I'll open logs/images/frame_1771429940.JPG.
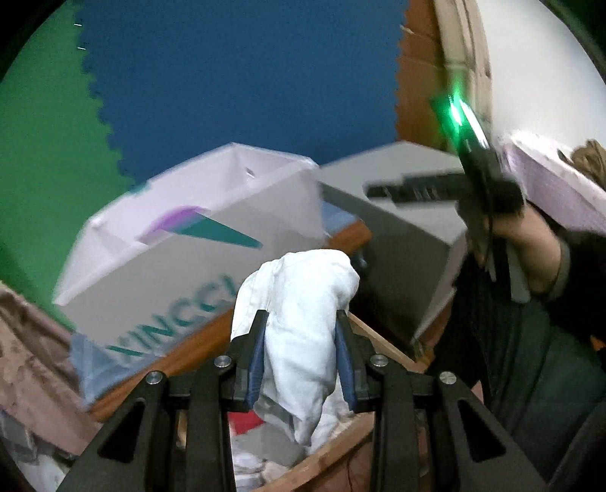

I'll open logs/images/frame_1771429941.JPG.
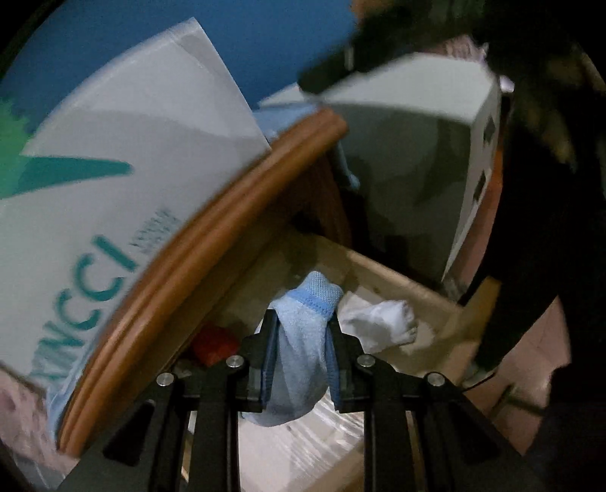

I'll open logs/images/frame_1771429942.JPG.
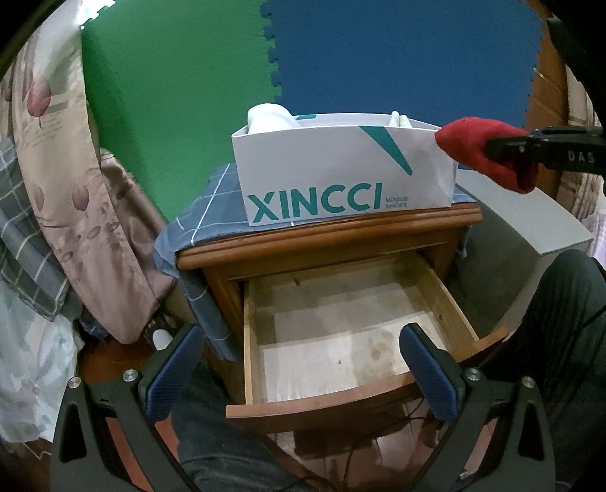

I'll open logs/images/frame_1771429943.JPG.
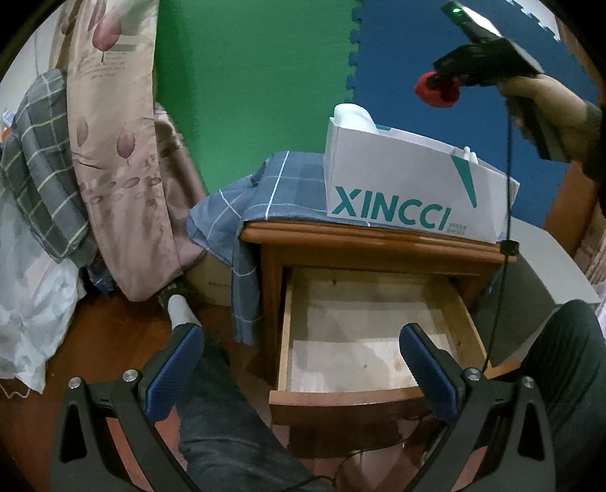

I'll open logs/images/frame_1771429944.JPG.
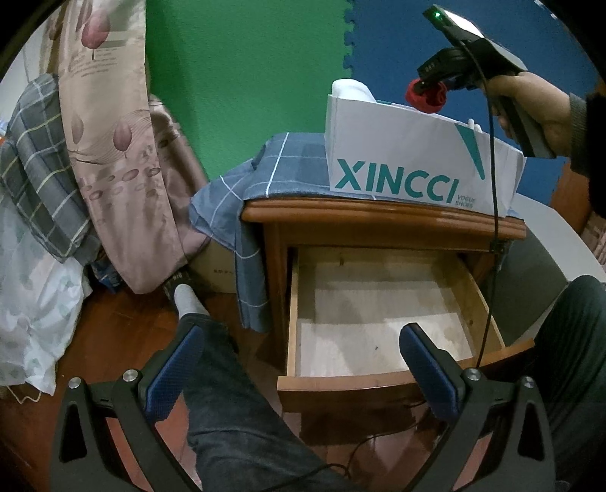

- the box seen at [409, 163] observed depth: 232 mm
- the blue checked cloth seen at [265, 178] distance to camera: 291 mm
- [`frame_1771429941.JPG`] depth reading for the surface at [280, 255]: 352 mm
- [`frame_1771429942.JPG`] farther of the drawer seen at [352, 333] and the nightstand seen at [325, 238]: The drawer
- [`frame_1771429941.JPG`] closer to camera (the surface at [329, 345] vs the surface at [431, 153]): The surface at [329, 345]
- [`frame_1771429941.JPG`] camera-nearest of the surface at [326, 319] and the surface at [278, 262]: The surface at [326, 319]
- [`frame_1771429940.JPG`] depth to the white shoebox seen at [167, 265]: 160 mm
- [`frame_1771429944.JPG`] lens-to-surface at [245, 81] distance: 496 mm
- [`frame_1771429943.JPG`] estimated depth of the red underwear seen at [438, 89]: 230 mm
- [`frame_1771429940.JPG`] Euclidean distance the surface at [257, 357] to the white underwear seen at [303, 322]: 28 mm
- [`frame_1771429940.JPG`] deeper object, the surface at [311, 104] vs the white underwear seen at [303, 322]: The surface at [311, 104]
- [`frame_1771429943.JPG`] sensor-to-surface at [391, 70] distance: 435 mm
